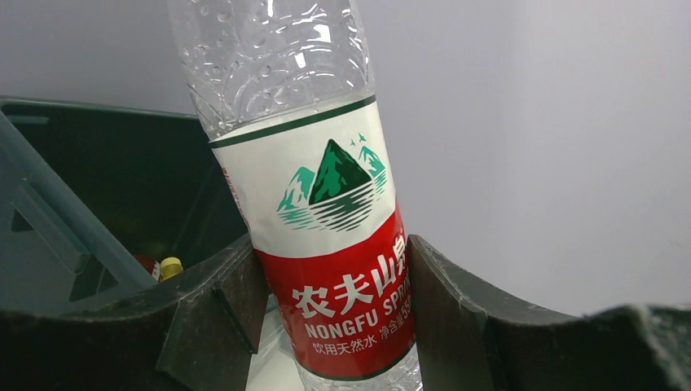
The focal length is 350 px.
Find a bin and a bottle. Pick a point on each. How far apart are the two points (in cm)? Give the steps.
Bin: pixel (116, 193), depth: about 40.4 cm
Bottle: pixel (275, 54), depth: about 10.3 cm
Offset across the image: about 25.0 cm
Depth offset = 40.4 - 10.3 = 30.1 cm
Straight-line distance = sqrt(offset across the image^2 + depth offset^2) = sqrt(25.0^2 + 30.1^2) = 39.1 cm
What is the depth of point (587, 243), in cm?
58.4
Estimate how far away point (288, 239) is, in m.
0.111
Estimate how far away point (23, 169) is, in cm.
23.2
